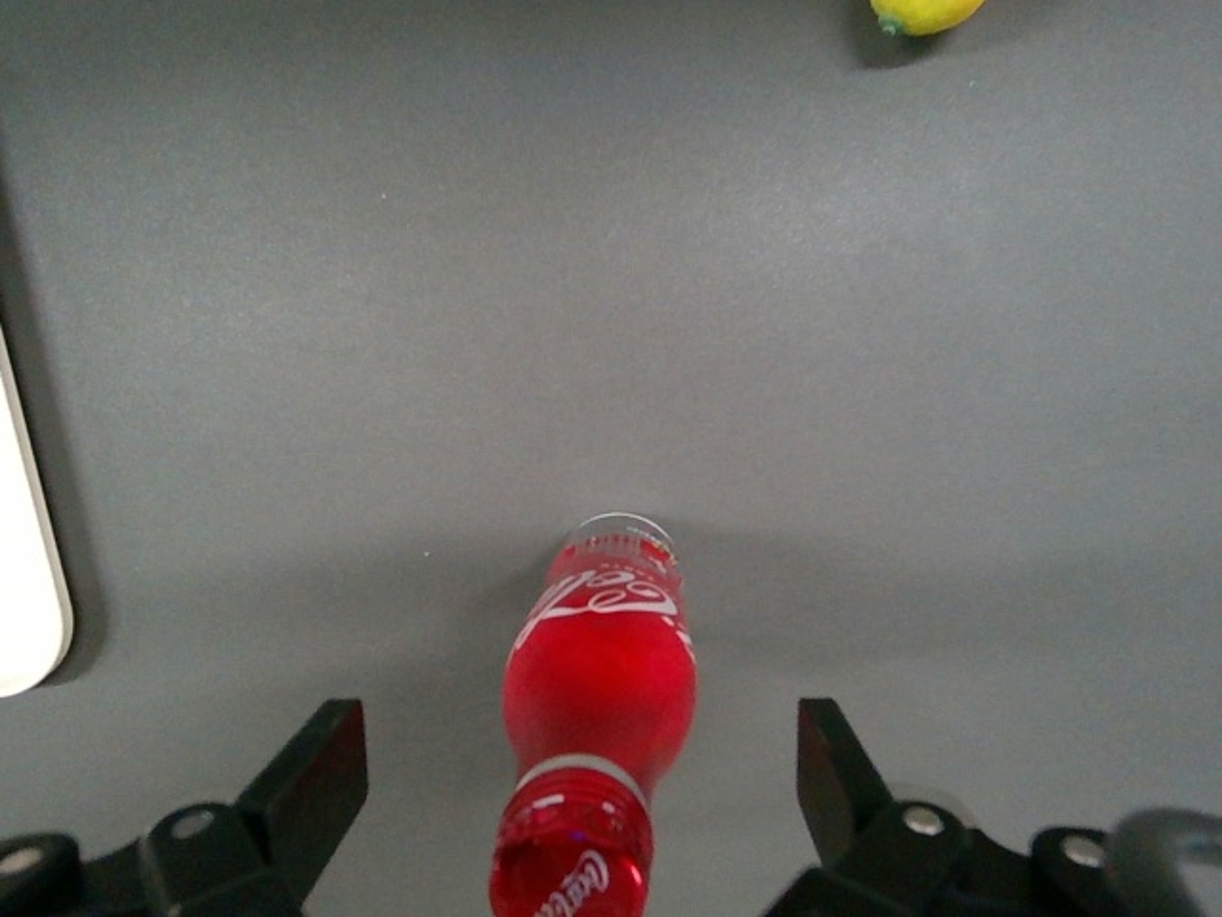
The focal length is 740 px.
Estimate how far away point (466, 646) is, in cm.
30.2
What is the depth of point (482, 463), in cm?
29.2
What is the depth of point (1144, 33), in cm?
26.6
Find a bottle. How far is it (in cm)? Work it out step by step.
Position in the image: (594, 677)
Edge pixels: (503, 712), (691, 725)
Apparent span = √((691 − 503)² + (725 − 712)²) = 188 px
True span ≈ 4.6 cm
Depth = focal length × true span / apparent span = 740 × 4.6 / 188 = 18.1 cm
